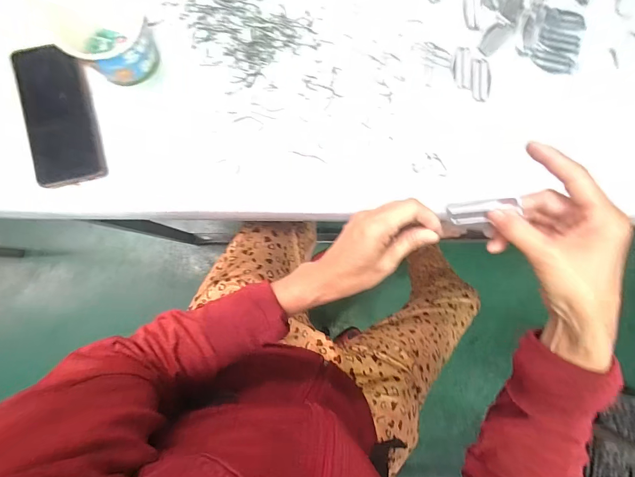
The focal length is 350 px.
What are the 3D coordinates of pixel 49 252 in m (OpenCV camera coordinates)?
(-0.898, 0.050, 1.189)

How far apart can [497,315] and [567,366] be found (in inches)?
35.24

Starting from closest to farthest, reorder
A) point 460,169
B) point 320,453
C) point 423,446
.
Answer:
1. point 320,453
2. point 460,169
3. point 423,446

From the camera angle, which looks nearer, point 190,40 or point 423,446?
point 190,40

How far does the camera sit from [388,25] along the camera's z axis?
462 mm

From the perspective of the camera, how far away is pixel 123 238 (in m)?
1.212

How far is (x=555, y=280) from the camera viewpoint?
0.809ft

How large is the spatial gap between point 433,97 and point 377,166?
0.398ft

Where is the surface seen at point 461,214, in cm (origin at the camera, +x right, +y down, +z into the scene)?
(13.1, -2.1, 31.0)

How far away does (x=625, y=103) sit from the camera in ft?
1.567

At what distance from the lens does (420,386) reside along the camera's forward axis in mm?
542

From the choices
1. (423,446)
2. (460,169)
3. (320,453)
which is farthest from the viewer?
(423,446)

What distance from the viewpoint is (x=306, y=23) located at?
1.509ft

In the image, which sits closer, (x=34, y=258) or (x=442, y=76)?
(x=442, y=76)

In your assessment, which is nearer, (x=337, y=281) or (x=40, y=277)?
(x=337, y=281)

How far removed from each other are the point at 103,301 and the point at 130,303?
0.098 metres

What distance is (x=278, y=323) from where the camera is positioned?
0.320m

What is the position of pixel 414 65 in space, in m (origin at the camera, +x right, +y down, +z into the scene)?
(0.128, -0.227, 0.460)

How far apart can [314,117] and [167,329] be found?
30.4cm

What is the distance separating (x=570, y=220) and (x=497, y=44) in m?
0.327

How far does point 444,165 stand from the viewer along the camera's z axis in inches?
17.77

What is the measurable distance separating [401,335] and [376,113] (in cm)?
36.9

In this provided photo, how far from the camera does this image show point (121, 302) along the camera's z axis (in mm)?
1203
